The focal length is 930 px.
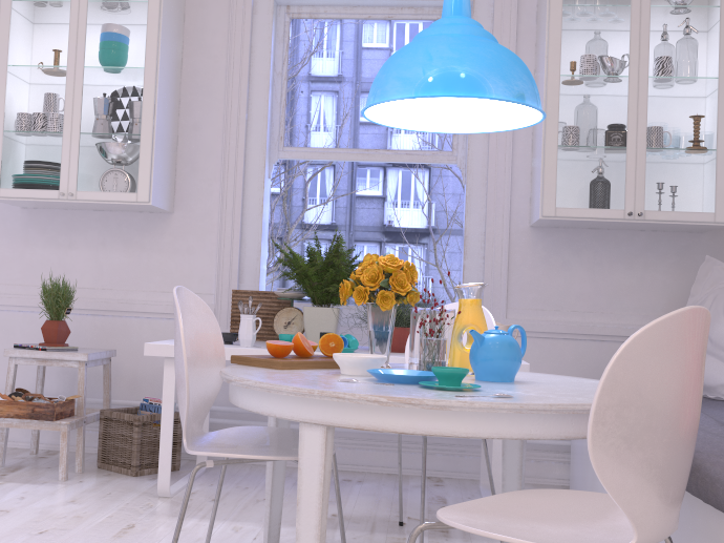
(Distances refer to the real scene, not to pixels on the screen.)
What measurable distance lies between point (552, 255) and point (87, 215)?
237 cm

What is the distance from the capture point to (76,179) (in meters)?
4.37

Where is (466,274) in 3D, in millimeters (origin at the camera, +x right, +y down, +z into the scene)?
(517, 15, 4662)

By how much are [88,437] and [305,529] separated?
9.71 ft

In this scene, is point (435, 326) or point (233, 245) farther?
point (233, 245)

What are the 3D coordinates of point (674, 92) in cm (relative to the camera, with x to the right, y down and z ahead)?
(139, -79, 420)

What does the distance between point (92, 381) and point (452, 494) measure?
6.30 feet

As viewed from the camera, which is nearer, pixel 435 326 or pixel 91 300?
pixel 435 326

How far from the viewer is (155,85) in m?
4.37

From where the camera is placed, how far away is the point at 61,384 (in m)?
4.74

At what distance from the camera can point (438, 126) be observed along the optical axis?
318 centimetres

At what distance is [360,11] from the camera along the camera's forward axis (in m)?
4.84

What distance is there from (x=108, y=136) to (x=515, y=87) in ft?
7.70

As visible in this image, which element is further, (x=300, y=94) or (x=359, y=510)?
(x=300, y=94)

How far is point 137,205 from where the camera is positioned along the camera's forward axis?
440cm

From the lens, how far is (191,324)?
253cm

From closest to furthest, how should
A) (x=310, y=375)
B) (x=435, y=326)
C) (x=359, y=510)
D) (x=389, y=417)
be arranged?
(x=389, y=417), (x=310, y=375), (x=435, y=326), (x=359, y=510)

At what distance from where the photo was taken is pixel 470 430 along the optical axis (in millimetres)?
1960

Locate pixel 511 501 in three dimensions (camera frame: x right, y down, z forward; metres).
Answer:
(0.30, 0.46, 1.89)

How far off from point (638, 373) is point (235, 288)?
11.0ft

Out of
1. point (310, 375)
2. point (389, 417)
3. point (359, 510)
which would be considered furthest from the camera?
point (359, 510)

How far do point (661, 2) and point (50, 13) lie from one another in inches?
112

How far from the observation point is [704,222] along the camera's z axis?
4177mm
